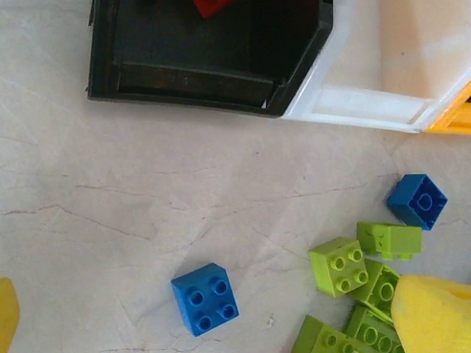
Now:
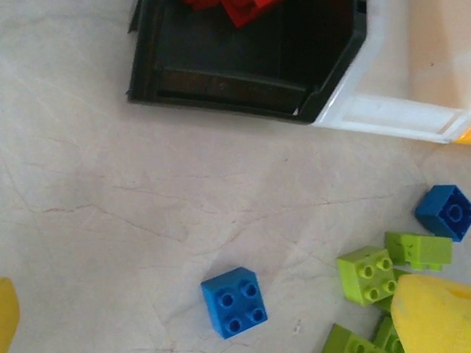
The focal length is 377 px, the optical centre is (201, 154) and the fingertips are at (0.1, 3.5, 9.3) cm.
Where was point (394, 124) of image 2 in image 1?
[365, 115]
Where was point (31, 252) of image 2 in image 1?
out of view
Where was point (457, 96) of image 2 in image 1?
[426, 85]
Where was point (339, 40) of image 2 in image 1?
[306, 31]
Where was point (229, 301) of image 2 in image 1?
[199, 298]
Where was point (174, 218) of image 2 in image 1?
[142, 216]
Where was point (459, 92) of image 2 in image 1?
[429, 81]
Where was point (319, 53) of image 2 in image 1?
[286, 44]
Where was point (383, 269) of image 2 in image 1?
[354, 260]
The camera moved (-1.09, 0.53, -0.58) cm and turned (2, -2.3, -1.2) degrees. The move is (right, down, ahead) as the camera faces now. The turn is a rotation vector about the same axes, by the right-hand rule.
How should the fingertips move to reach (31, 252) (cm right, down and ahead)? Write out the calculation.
In image 1: out of view, so can't triangulate
Estimated depth ≈ 21.3 cm
Right of the camera = (x - centre x) * depth / focal length = (31 - 201) * 21.3 / 377 = -9.6 cm
Down from the camera = (y - centre y) * depth / focal length = (252 - 154) * 21.3 / 377 = 5.5 cm
From the fingertips = (right, down, depth) - fingertips = (-9.6, 5.5, 21.3) - (0.1, 3.5, 9.3) = (-9.7, 2.0, 12.0) cm
Between the fingers? no
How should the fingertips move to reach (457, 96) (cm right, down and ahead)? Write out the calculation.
In image 1: (426, 85)
Lens distortion: small
With the camera's turn undone = (426, 85) rotated by (-2, 2.3, 1.2) degrees = (447, 102)
Parallax in x = 447 - 457 = -10 px
Pixels from centre = 447 - 201 = 246 px
Depth = (focal length * move right - pixels from centre * move ahead) / parallax = (377 * (-1.09) - 246 * (-0.58)) / (-10) = (-410.93 - (-142.68)) / (-10) = -268.25 / (-10) = 26.8 cm
Right of the camera ≈ 18.4 cm
Down from the camera ≈ -4.2 cm
From the fingertips = (right, down, depth) - fingertips = (18.4, -4.2, 26.8) - (0.1, 3.5, 9.3) = (18.3, -7.7, 17.5) cm
Between the fingers? no
